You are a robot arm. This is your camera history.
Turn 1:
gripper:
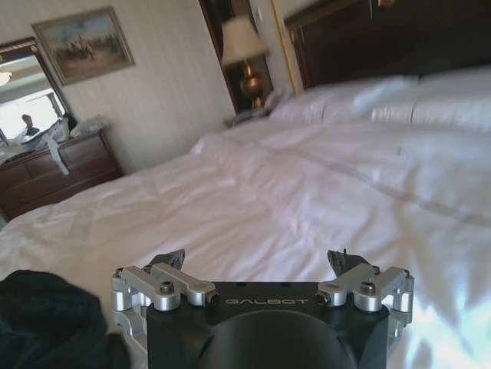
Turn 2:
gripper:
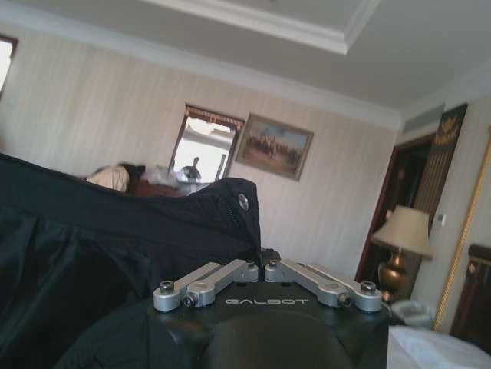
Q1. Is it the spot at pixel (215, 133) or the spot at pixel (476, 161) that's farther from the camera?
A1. The spot at pixel (215, 133).

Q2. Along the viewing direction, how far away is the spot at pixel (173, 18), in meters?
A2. 2.96 m.

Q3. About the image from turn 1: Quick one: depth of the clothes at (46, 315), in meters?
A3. 0.45 m.

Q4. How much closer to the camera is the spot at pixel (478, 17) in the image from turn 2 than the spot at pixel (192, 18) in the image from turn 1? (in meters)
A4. 1.72 m.

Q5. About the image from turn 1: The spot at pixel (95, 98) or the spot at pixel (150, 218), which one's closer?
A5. The spot at pixel (150, 218).

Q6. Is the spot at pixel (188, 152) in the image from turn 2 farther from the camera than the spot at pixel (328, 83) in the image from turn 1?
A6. Yes.

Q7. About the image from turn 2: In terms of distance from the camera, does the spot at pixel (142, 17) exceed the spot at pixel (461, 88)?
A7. Yes.

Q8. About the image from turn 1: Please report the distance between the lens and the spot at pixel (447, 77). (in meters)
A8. 1.19 m.

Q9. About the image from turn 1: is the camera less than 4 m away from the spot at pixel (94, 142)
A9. Yes.

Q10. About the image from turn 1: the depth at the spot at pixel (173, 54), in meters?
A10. 3.57 m.

